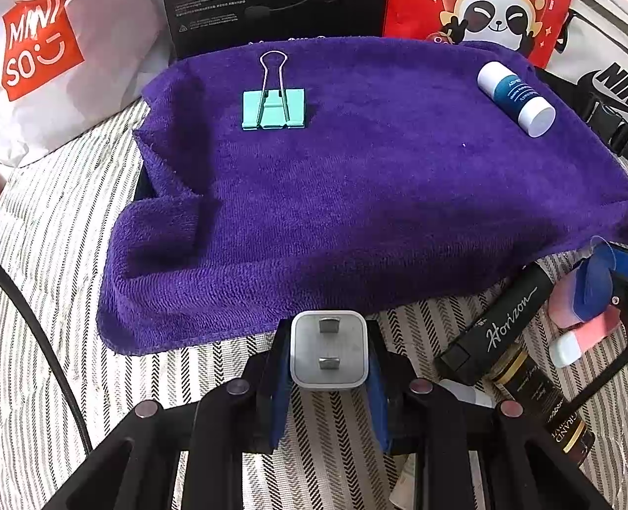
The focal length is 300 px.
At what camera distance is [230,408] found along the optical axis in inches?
2.63

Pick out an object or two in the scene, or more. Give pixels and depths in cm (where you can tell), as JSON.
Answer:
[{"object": "striped bedspread", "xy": [36, 305]}, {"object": "teal binder clip", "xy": [274, 107], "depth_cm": 18.0}, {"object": "white plug adapter", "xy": [328, 349], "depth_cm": 9.7}]

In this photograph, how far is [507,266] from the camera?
0.121 meters

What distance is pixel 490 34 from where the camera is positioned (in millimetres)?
214

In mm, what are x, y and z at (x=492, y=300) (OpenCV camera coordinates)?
(88, 23, 130)

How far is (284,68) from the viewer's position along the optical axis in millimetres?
210

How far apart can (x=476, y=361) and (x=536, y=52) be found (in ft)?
1.235

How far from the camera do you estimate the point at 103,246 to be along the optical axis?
0.151 m

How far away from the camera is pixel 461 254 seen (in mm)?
105

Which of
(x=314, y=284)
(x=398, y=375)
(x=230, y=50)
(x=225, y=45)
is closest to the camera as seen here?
(x=398, y=375)

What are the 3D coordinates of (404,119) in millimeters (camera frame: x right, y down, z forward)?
(64, -97, 193)

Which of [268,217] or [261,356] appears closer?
[261,356]

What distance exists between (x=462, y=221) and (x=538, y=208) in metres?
0.067

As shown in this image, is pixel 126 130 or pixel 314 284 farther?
pixel 126 130

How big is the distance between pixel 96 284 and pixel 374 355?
0.151 metres

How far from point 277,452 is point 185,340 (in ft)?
0.198

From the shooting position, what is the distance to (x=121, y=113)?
22.5cm

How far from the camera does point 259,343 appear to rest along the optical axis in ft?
0.409
